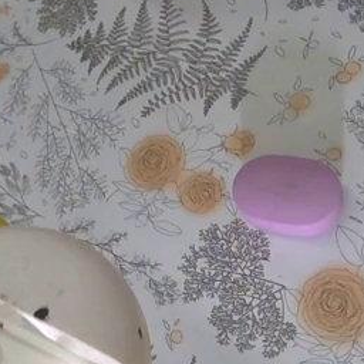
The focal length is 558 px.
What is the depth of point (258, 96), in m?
0.357
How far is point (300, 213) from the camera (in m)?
0.294
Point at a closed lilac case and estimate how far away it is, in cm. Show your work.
Location: (289, 195)
Endpoints: (232, 187), (342, 204)
Size in the image = sqrt((342 - 232)^2 + (204 - 187)^2) = 111 px
Physical size: about 6.0 cm
Distance from the camera = focal length * physical size / size in the image = 558 * 6.0 / 111 = 30.2 cm
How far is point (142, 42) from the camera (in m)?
0.409
